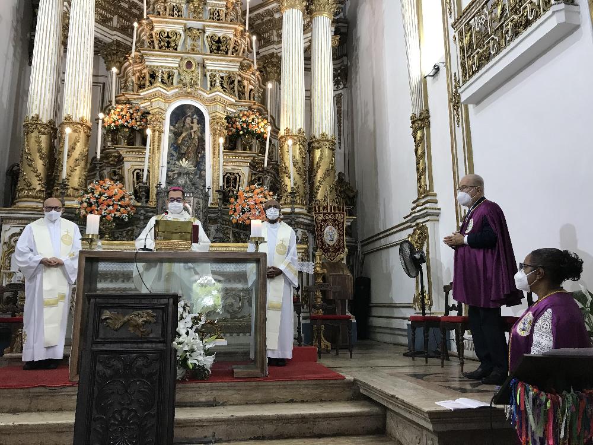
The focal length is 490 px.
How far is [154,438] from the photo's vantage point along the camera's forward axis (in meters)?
2.50

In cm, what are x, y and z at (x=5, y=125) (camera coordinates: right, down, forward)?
(-543, -180, 907)

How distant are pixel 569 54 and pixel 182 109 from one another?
6467 millimetres

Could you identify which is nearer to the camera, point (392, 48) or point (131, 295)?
point (131, 295)

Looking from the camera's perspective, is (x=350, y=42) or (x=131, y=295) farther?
(x=350, y=42)

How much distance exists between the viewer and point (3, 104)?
898 centimetres

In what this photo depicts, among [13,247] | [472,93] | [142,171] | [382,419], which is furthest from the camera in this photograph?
[142,171]

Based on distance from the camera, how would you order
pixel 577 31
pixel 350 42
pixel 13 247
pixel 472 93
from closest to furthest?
pixel 577 31, pixel 472 93, pixel 13 247, pixel 350 42

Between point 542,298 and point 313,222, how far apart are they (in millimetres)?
6029

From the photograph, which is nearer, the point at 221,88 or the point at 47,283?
the point at 47,283

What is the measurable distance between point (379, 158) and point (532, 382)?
750 cm

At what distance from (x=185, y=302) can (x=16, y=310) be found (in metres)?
3.09

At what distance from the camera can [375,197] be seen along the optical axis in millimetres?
9664

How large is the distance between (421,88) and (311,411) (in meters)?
5.53

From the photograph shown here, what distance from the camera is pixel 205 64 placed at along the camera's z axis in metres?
9.62

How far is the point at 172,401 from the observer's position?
8.44 feet

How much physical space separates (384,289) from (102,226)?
4993mm

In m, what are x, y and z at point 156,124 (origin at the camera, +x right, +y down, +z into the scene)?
(-2.52, -1.76, 8.76)

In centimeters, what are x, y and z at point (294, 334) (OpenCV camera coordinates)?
(-3, 188, 819)

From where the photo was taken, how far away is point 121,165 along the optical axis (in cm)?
905

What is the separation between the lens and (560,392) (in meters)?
2.29

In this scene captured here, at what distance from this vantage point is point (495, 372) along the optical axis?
3.79 m

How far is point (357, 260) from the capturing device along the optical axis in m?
10.5
